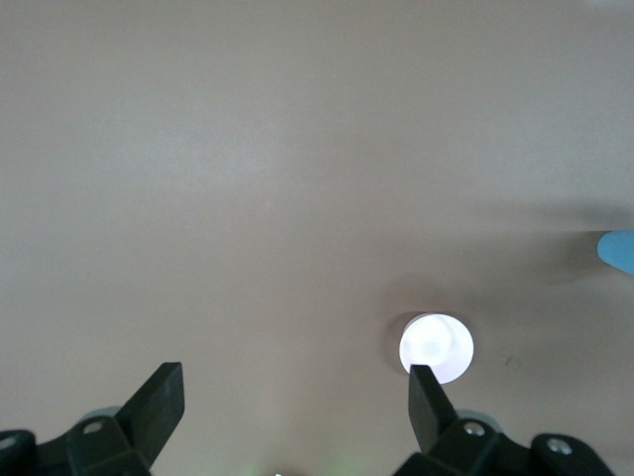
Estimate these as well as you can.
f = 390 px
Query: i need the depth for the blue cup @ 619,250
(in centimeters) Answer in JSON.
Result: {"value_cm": 57.3}
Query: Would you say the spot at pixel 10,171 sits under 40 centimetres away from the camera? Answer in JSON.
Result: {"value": false}
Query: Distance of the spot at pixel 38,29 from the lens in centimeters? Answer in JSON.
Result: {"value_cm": 62.6}
